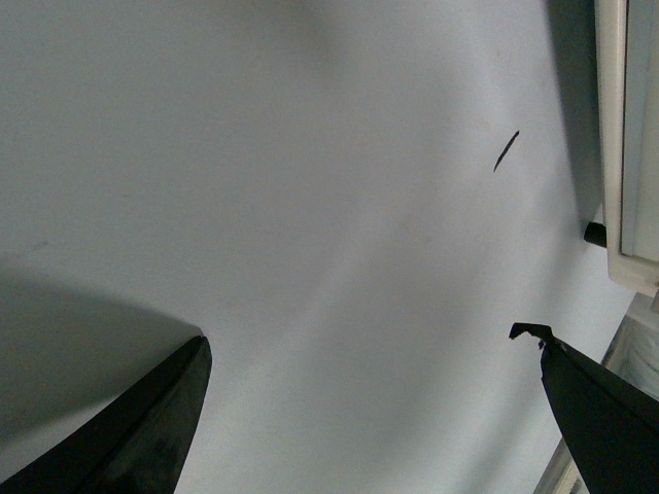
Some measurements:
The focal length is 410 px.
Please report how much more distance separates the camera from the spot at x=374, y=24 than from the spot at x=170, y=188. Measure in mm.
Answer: approximately 21 mm
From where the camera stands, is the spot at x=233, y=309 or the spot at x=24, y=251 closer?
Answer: the spot at x=24, y=251
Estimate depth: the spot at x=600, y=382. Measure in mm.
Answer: approximately 80 mm
